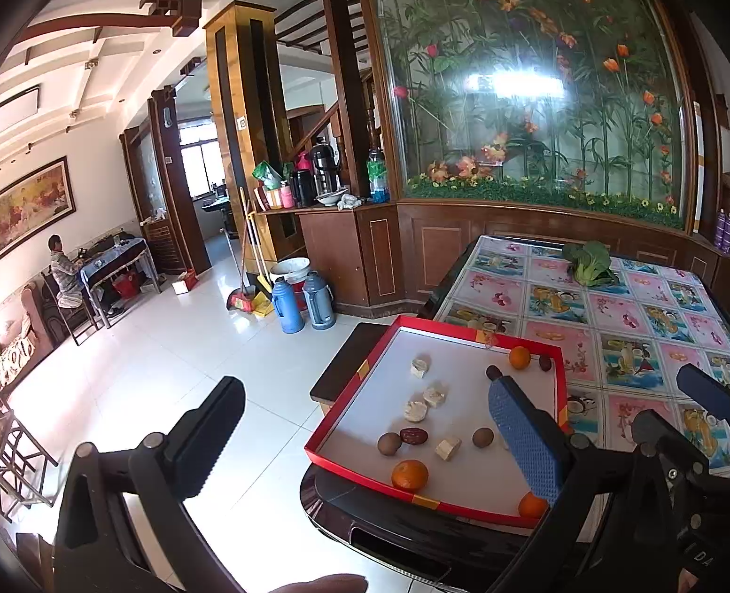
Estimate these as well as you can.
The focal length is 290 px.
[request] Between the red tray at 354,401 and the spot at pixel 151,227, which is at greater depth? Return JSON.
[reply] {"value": "spot at pixel 151,227"}
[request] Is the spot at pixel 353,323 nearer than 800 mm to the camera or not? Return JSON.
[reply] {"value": false}
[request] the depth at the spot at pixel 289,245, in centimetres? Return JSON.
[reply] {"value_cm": 218}
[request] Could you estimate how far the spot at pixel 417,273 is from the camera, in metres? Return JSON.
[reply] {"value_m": 1.72}
